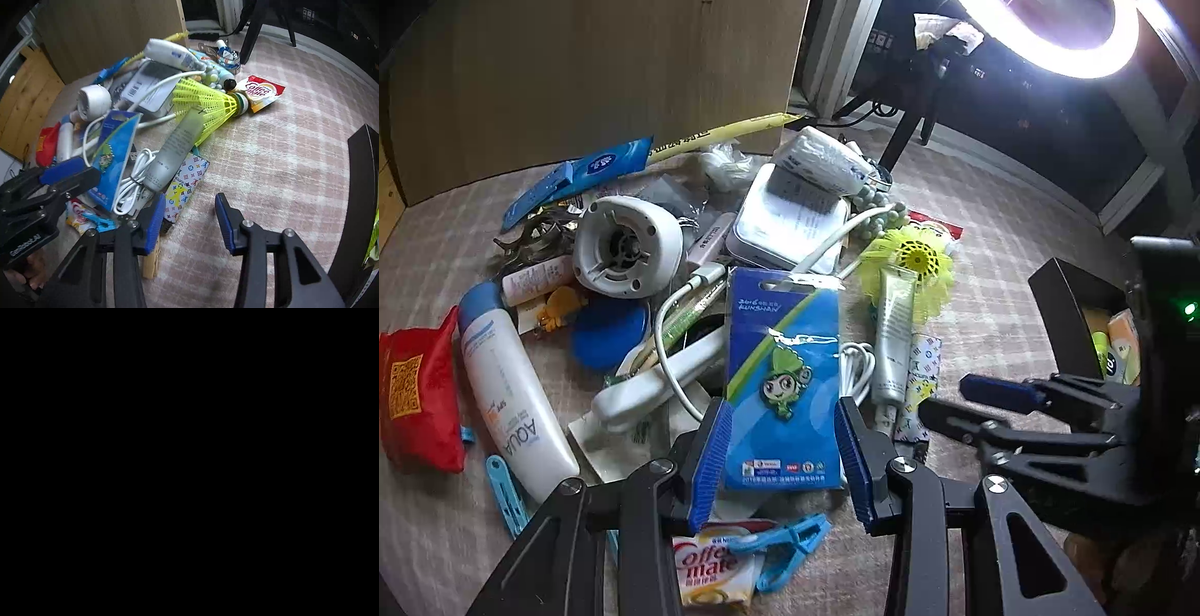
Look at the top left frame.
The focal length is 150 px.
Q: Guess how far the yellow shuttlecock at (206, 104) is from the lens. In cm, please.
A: Around 12.5 cm.
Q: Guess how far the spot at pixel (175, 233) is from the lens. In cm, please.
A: Around 13.0 cm.
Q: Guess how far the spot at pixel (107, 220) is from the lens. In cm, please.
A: Around 13.9 cm.
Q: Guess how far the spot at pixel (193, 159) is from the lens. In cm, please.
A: Around 13.0 cm.
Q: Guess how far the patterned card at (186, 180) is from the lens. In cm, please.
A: Around 12.7 cm.
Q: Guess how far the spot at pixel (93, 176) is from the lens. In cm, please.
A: Around 10.9 cm.
